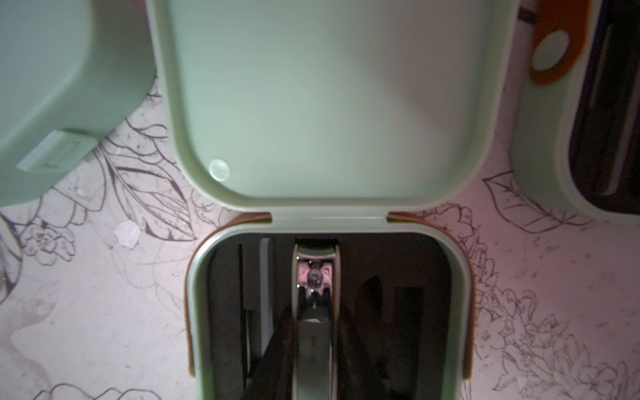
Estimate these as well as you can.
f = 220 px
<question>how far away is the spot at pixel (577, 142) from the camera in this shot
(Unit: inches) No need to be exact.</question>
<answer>about 3in</answer>
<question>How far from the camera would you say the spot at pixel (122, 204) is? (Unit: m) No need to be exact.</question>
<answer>about 0.10m</answer>
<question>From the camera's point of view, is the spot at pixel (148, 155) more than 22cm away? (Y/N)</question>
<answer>N</answer>
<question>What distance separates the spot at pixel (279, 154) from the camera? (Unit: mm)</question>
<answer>about 81mm</answer>
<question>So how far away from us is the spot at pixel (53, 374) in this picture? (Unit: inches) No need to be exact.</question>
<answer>about 4in</answer>
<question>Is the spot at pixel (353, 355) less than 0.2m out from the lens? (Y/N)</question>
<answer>Y</answer>
